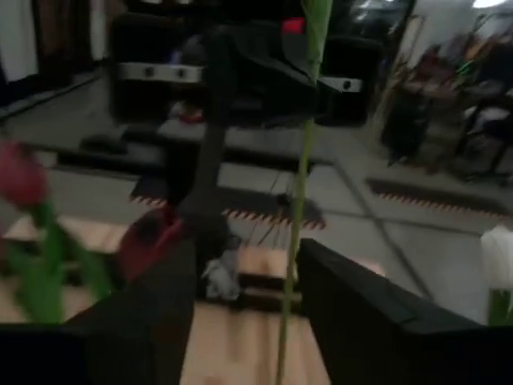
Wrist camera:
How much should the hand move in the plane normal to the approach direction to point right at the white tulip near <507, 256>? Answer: right 20.6 cm, then down 7.8 cm
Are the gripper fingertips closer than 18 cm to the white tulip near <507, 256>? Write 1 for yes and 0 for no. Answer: 0
